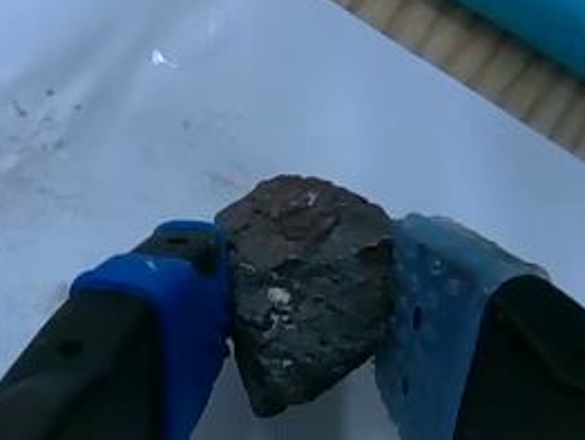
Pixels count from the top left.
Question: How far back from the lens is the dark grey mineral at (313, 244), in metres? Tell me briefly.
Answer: Maybe 0.129 meters.

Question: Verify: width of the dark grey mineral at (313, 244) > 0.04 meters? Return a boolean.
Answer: false

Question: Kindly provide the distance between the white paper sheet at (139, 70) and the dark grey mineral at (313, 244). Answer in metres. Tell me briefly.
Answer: 0.038 meters

